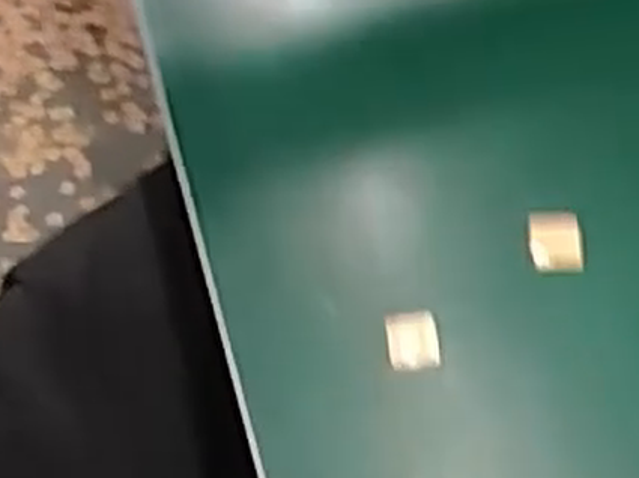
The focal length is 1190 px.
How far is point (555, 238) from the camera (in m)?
0.391
